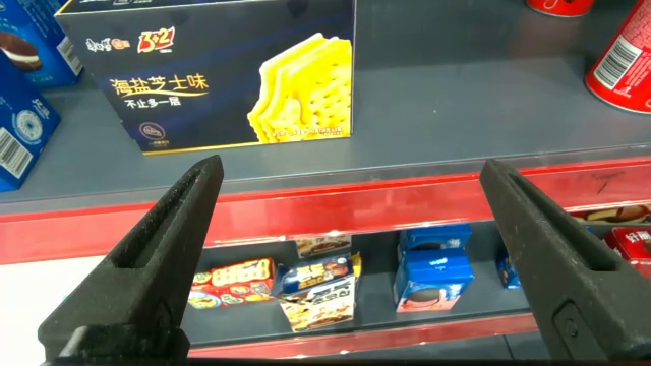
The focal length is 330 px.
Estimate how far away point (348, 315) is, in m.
0.533
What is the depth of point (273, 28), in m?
0.185
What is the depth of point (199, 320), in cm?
55.5
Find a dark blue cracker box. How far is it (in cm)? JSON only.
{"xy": [234, 82], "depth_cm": 20.7}
